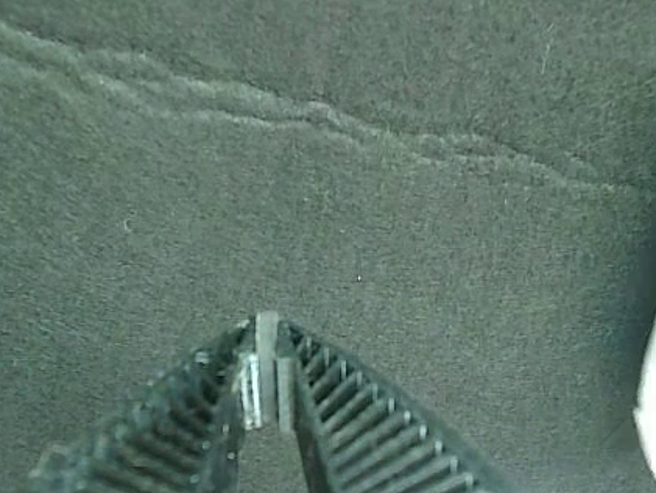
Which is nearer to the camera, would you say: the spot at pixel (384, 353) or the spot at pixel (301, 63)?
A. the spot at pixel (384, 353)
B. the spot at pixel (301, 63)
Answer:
B. the spot at pixel (301, 63)
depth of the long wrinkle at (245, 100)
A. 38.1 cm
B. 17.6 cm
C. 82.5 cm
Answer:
B. 17.6 cm
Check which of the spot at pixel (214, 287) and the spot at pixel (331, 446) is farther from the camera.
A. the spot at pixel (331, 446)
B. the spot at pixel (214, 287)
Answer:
B. the spot at pixel (214, 287)
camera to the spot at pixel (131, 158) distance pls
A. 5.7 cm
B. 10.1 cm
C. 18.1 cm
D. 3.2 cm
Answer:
C. 18.1 cm
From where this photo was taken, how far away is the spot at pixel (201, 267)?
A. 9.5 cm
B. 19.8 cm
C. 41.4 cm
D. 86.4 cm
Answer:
B. 19.8 cm
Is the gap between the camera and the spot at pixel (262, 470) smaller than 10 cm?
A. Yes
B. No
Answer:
B. No
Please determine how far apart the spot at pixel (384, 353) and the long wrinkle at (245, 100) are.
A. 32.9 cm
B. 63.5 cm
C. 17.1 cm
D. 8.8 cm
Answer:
D. 8.8 cm
